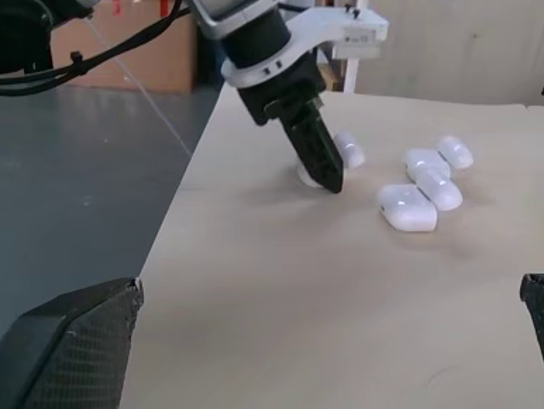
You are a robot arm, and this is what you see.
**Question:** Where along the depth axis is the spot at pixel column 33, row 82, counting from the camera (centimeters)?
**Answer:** It's roughly 35.1 centimeters from the lens.

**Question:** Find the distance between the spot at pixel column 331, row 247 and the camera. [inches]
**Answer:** About 15.6 inches.

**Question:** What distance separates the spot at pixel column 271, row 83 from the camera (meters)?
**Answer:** 0.424 meters or so.

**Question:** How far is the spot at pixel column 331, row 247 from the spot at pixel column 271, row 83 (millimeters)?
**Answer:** About 131 millimeters, straight-line.

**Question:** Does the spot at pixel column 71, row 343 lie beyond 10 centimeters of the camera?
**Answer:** No

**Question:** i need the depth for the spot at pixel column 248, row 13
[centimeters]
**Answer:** Close to 39.3 centimeters.

